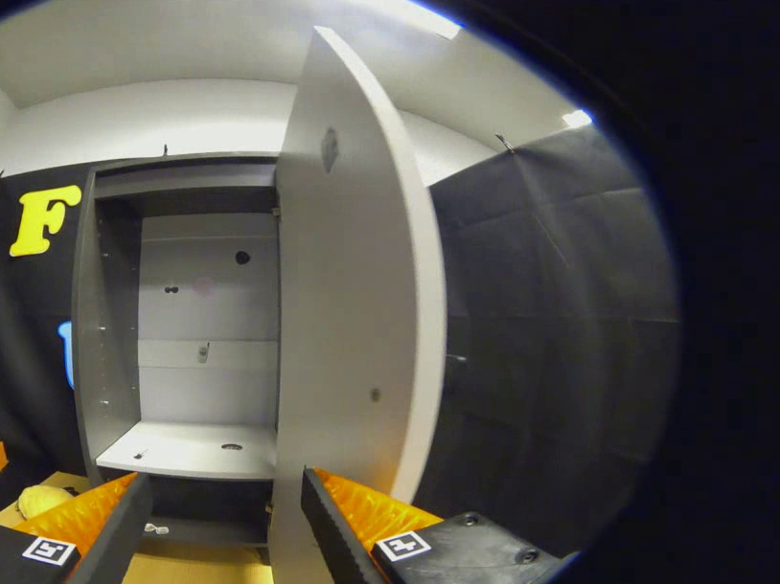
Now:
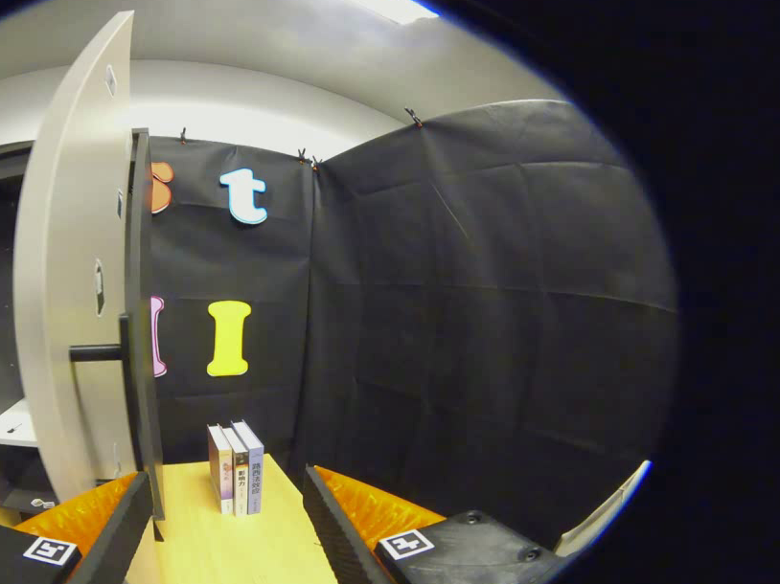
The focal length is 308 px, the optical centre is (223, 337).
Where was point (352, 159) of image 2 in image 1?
[453, 187]
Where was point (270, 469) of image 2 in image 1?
hidden
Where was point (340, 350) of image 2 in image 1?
[450, 382]
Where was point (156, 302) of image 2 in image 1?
hidden
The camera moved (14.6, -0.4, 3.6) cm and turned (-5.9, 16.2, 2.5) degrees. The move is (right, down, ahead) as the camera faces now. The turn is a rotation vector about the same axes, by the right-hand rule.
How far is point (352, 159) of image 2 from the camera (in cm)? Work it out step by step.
In image 1: (453, 187)
Lens distortion: too large to triangulate
Depth ~ 111.5 cm
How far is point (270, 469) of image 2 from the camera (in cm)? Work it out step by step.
In image 1: hidden, so can't triangulate
Depth ~ 109.1 cm
